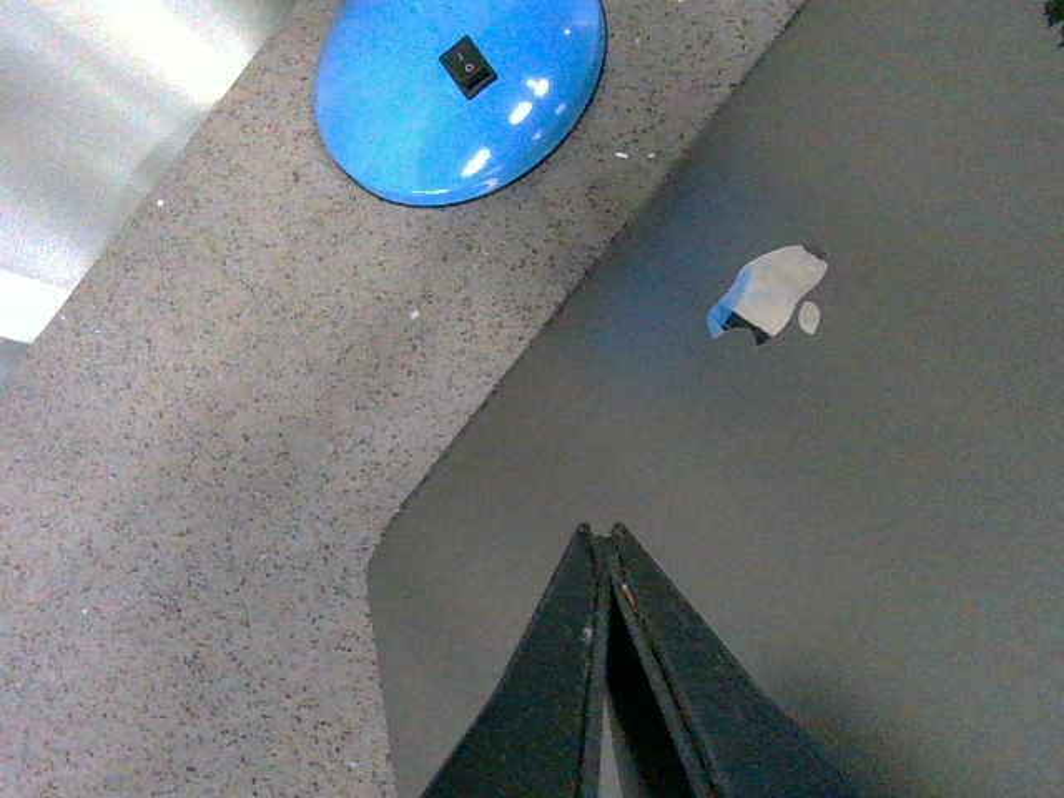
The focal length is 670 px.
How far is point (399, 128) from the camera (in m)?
0.283
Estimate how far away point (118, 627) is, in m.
0.294
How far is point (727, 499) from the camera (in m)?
0.223
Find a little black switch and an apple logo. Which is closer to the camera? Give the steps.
Little black switch: at (469, 68), depth ≈ 26.1 cm
Apple logo: at (765, 298), depth ≈ 23.5 cm
Depths: 23.5 < 26.1
Closer: apple logo
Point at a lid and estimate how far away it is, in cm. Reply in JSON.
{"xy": [399, 108], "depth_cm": 28.2}
